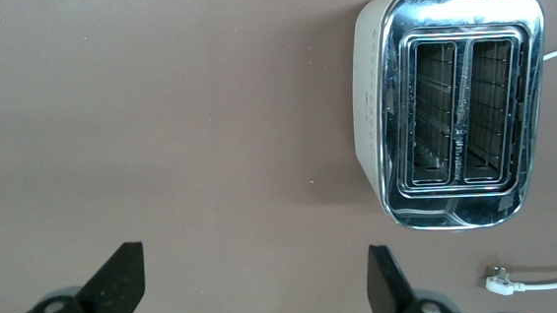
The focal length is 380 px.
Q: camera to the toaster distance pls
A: 365 millimetres.
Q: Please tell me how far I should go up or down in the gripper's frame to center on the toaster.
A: Up: 47 millimetres.
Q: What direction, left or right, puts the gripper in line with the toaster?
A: Right.
